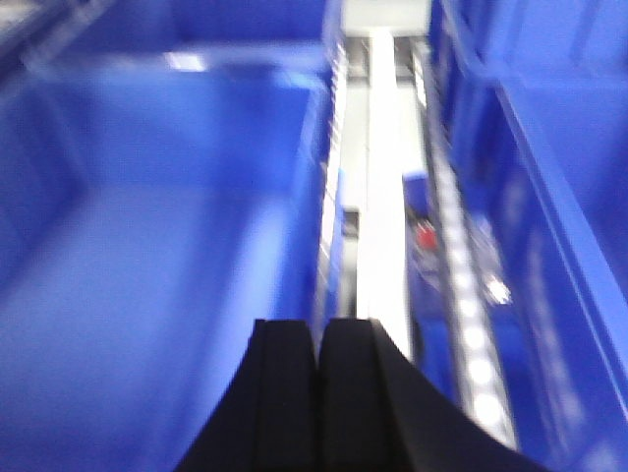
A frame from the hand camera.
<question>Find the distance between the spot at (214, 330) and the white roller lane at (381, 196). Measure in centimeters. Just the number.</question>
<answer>31.7</answer>
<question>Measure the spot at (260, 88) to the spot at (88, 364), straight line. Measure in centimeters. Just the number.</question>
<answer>31.7</answer>
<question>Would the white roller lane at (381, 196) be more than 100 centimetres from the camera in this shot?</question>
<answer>No</answer>
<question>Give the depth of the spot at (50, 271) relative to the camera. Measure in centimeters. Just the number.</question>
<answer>51.8</answer>
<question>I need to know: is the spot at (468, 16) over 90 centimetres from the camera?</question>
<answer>No</answer>
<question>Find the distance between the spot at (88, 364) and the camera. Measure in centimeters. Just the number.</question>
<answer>42.9</answer>
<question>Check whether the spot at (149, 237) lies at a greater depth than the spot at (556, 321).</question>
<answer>Yes</answer>
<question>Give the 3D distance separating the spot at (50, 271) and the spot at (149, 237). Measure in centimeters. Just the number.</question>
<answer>10.9</answer>
